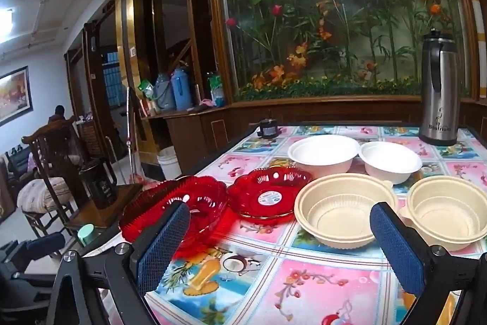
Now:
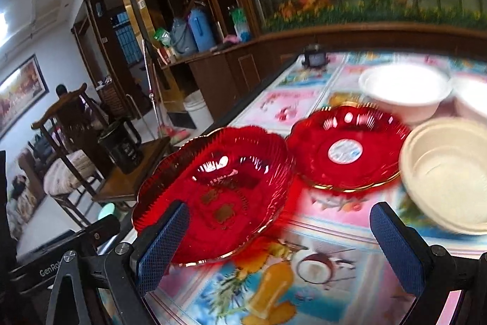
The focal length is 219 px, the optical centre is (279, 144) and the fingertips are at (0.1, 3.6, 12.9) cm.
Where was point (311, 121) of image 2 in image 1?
[250, 176]
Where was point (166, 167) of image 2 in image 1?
[145, 196]
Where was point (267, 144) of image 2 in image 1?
[216, 189]
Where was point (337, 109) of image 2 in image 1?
[269, 169]
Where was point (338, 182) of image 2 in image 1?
[260, 216]
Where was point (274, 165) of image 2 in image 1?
[218, 202]
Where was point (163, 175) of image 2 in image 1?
[142, 202]
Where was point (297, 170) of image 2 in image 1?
[233, 206]
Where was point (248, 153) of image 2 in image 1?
[203, 195]
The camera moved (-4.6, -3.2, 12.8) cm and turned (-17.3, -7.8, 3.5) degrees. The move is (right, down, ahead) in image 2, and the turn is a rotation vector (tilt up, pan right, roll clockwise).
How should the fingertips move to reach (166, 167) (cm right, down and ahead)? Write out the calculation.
In image 1: (145, 196)
Lens distortion: too large to triangulate
Estimated depth ~ 26.9 cm
Right of the camera ~ -15.5 cm
Down from the camera ~ 3.1 cm
Offset = (right, down, depth) - fingertips = (-15.5, 3.1, 26.9) - (0.1, 3.6, 12.9) = (-15.6, -0.5, 14.0) cm
Would closing now pinch that exact spot? no
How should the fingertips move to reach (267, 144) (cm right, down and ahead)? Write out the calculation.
In image 1: (216, 189)
Lens distortion: too large to triangulate
Estimated depth ~ 27.3 cm
Right of the camera = (x - centre x) * depth / focal length = (267 - 279) * 27.3 / 219 = -1.5 cm
Down from the camera = (y - centre y) * depth / focal length = (144 - 144) * 27.3 / 219 = 0.0 cm
Offset = (right, down, depth) - fingertips = (-1.5, 0.0, 27.3) - (0.1, 3.6, 12.9) = (-1.6, -3.6, 14.4) cm
Would closing now pinch that exact spot? no
